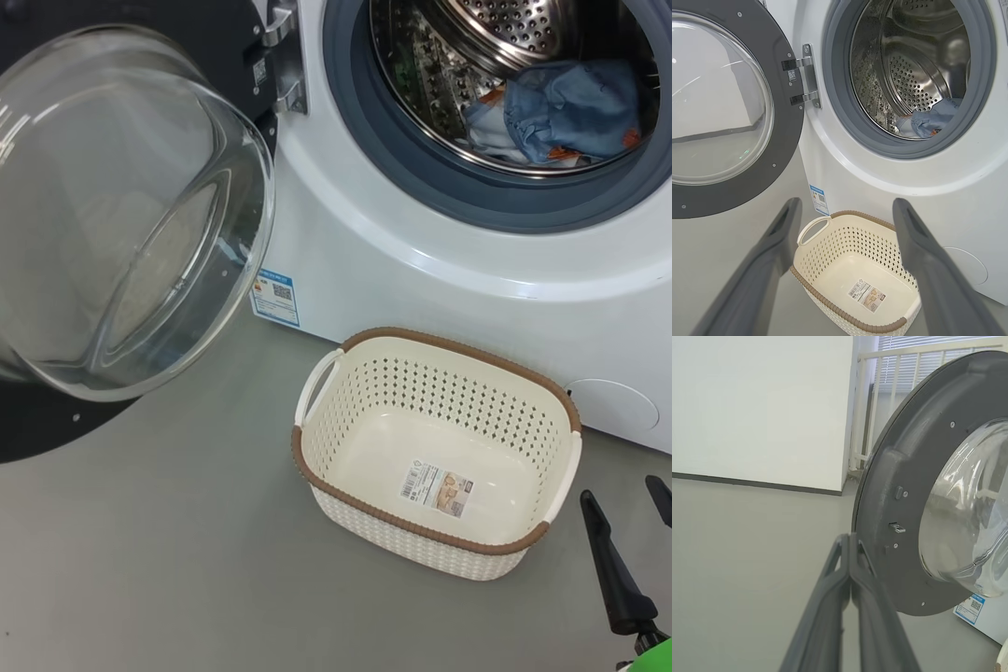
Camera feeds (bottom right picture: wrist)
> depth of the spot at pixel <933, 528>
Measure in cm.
29.4
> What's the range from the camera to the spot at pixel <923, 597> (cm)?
36.9
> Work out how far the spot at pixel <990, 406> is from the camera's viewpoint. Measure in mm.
267
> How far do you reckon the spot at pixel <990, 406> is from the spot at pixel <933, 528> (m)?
0.172
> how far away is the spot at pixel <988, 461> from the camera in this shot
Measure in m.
0.269
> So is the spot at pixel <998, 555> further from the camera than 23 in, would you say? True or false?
False
